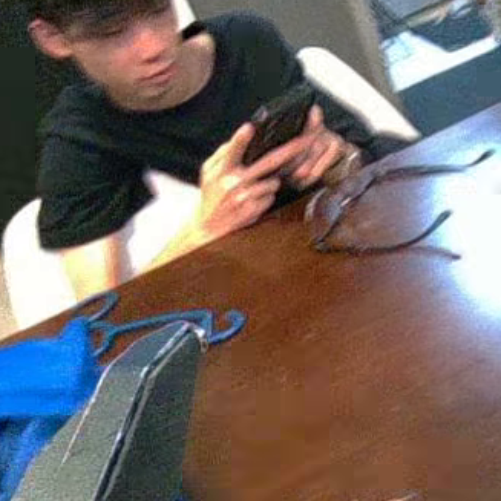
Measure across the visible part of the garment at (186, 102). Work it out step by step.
Physical span ≈ 38.8 cm
Edge pixels: (38, 190), (286, 43)
Apparent span = √((286 - 38)² + (190 - 43)²) = 288 px
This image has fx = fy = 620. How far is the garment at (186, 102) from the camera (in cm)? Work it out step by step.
Depth = focal length × physical span / apparent span = 620 × 38.8 / 288 = 83.5 cm
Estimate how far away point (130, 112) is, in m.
0.798
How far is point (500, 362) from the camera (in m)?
0.381
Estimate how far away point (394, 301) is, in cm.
47.3
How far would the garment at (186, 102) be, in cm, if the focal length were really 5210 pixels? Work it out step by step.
Depth = focal length × physical span / apparent span = 5210 × 38.8 / 288 = 701.9 cm
